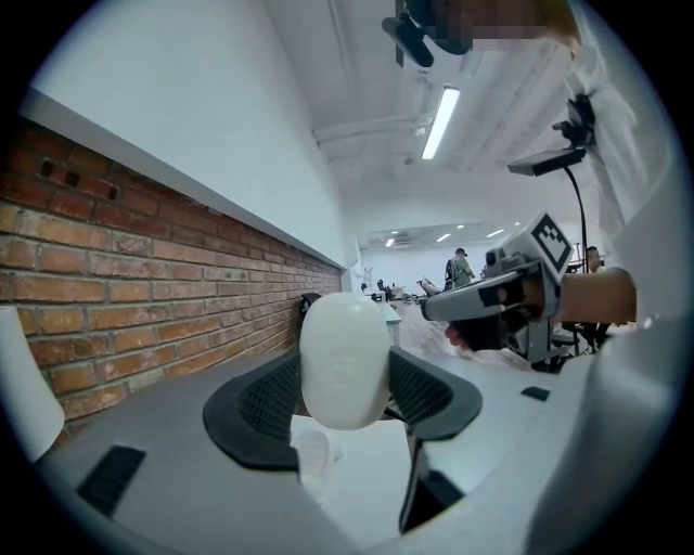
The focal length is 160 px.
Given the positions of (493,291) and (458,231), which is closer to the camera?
(493,291)

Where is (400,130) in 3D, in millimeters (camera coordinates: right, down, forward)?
(618, -1594, 1408)

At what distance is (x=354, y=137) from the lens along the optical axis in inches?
59.43

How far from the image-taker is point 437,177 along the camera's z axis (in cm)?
296.9

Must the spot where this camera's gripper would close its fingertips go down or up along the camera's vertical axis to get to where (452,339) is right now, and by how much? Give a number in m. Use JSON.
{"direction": "down", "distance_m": 0.028}

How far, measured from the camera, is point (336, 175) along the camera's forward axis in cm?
264.3

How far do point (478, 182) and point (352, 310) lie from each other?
4.680 meters

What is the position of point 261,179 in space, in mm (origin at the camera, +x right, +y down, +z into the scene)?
(-355, -408, 599)

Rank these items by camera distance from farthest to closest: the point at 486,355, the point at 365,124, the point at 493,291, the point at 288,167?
the point at 486,355
the point at 365,124
the point at 288,167
the point at 493,291

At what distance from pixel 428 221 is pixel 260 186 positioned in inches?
125.19

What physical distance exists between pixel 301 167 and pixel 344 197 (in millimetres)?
2220

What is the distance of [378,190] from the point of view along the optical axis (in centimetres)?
309.2

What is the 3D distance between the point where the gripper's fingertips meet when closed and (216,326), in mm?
596

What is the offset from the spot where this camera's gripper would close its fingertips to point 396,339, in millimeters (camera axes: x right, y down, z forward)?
(482, 572, 1342)

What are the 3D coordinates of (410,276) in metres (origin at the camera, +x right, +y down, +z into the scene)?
(2.501, 0.102, 5.966)

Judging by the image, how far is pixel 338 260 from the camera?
7.247 feet

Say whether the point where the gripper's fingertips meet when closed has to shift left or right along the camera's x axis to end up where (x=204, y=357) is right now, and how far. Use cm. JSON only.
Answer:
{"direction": "left", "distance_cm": 46.0}

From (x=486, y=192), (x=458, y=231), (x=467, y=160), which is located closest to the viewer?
(x=467, y=160)

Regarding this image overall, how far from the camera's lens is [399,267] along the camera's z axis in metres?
6.080

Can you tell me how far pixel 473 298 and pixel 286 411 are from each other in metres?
0.179

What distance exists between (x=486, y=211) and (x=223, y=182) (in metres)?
4.418

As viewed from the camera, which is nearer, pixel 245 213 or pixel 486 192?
pixel 245 213

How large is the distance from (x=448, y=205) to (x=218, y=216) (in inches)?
148.58

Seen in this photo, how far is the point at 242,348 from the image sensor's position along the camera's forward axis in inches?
22.52

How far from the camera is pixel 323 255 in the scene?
4.929 ft

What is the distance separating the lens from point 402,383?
0.078 meters

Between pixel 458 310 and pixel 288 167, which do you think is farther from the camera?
pixel 288 167
